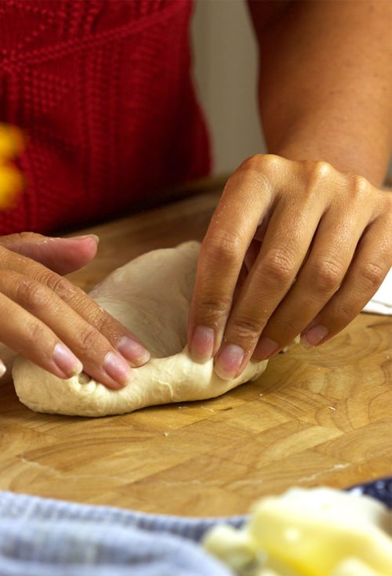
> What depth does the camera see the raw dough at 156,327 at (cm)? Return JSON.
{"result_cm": 81.8}
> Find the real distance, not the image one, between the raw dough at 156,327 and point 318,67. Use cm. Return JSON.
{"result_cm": 33.3}
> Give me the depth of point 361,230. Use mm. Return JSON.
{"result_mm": 790}
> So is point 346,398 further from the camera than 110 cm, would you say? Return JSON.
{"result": false}
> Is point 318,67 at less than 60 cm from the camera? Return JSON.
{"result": false}
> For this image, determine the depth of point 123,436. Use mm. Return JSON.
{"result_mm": 728}
